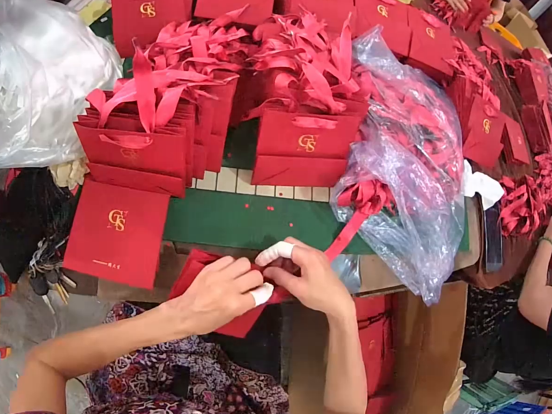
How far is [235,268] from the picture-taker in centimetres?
32.2

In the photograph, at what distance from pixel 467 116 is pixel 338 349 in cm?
53.0

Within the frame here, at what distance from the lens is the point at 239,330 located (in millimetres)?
430

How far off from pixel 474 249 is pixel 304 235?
0.42 meters

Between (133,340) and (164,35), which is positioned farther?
(164,35)

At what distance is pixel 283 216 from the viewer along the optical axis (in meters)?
0.45

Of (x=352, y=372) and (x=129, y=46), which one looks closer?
(x=352, y=372)

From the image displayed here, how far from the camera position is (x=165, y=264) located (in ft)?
1.31

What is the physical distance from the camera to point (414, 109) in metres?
0.44

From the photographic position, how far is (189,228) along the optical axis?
41.9 cm

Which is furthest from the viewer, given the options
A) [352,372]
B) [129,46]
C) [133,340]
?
[129,46]

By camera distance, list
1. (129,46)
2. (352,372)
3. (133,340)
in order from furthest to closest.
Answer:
(129,46) → (352,372) → (133,340)

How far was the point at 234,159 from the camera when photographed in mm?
450

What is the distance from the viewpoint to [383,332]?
2.523 feet

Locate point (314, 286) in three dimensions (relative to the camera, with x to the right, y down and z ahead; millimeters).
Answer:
(49, 99, 348)

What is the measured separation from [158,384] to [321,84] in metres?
0.53

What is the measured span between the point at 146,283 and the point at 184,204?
0.13m

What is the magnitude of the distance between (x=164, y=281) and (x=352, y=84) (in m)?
0.38

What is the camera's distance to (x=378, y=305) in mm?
793

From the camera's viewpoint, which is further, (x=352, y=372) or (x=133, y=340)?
(x=352, y=372)

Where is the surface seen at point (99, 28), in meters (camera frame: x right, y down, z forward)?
(-0.361, -0.372, 0.430)

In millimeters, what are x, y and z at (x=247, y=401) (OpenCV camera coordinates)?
(-37, 353, 432)

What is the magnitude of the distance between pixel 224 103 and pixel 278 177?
0.15 m
